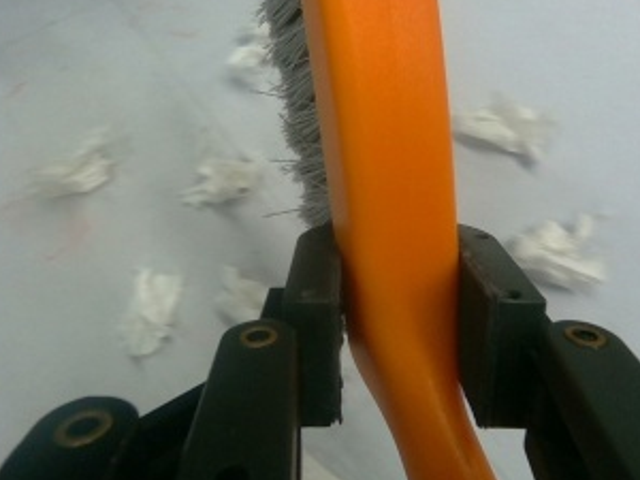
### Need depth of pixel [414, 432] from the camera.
8.9 cm

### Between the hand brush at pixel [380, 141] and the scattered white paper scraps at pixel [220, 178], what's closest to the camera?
the hand brush

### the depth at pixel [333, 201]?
9.1 cm

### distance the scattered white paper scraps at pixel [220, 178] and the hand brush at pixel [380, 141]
16.9 cm

